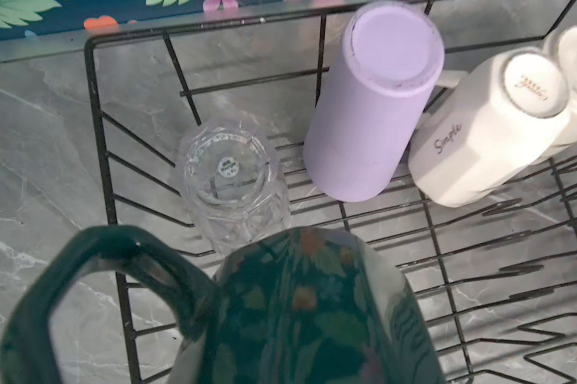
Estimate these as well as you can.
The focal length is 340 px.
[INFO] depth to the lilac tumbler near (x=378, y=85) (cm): 19
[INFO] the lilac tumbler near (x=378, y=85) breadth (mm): 63
